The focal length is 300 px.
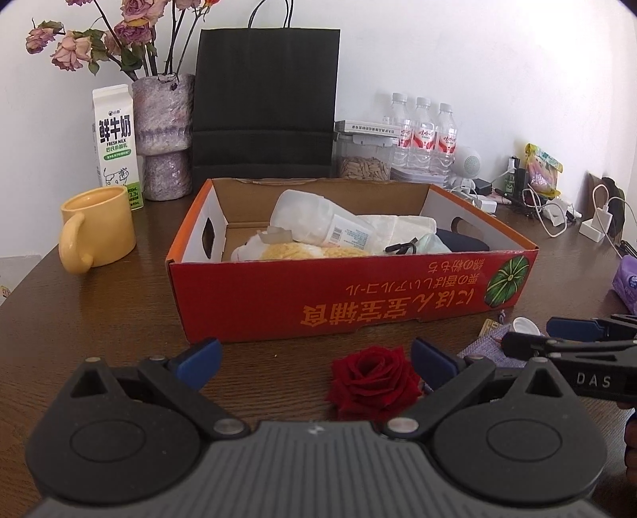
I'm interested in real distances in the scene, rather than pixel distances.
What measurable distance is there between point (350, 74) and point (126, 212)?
0.520 m

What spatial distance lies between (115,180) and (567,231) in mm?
1012

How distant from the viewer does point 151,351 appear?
0.194 metres

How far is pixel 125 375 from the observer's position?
0.257 ft

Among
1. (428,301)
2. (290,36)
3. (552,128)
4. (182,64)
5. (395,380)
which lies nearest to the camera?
(395,380)

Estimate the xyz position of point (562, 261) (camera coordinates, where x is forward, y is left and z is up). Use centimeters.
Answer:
(39.7, -44.0, 0.9)

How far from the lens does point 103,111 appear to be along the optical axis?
344 mm

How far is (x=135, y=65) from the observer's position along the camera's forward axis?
36.2cm

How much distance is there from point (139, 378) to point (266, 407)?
0.104m

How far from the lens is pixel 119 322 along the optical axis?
0.709 ft

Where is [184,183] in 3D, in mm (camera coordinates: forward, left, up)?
(516, 254, 158)

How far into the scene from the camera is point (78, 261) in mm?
239

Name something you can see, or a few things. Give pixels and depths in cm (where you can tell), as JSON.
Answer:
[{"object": "milk carton", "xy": [116, 144], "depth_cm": 38.6}, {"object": "red cardboard box", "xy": [358, 303], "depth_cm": 21.2}, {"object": "purple packet", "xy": [627, 279]}, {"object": "yellow mug", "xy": [98, 227], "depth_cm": 26.9}, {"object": "black paper bag", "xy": [265, 104], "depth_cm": 45.8}]

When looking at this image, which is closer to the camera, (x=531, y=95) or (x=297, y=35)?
(x=297, y=35)

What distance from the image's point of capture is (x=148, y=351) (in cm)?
19.3

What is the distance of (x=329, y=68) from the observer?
43.5 centimetres

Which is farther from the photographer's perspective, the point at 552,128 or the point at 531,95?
the point at 552,128

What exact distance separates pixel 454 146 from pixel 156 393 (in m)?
0.732
